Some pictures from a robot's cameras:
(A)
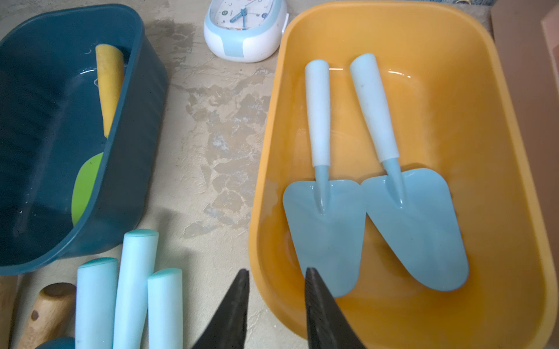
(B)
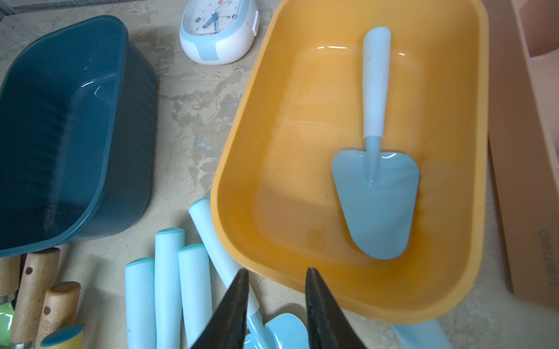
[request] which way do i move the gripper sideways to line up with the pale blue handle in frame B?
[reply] right
